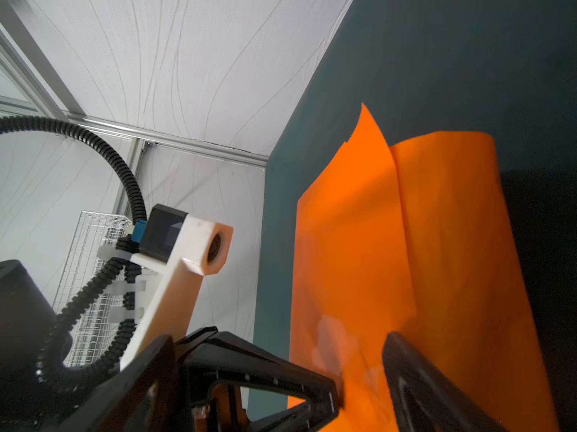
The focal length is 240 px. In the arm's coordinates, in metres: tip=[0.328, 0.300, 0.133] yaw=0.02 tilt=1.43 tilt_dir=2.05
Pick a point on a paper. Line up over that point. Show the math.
Paper: at (427, 262)
Where the gripper would land: (504, 364)
Offset right in the picture ≈ 0.032 m (measured in the arm's xy plane; from this camera angle, the point appears left of the landing spot)
Offset up in the picture ≈ 0.030 m
Picture right, in the arm's axes = (cos(yaw), sin(yaw)) = (cos(0.02), sin(0.02)) = (1.000, 0.020)
Picture up, in the arm's axes = (-sin(yaw), cos(yaw)) = (-0.020, 1.000)
Move = offset right × picture right + offset up × picture up = 0.032 × (1.000, 0.020) + 0.030 × (-0.020, 1.000) = (0.031, 0.031) m
New position = tip + move = (0.328, 0.300) + (0.031, 0.031) = (0.359, 0.331) m
Length of the move = √(0.031² + 0.031²) = 0.044 m
Lined up to begin with (within 0.02 m)? 0.044 ≥ 0.02, so no
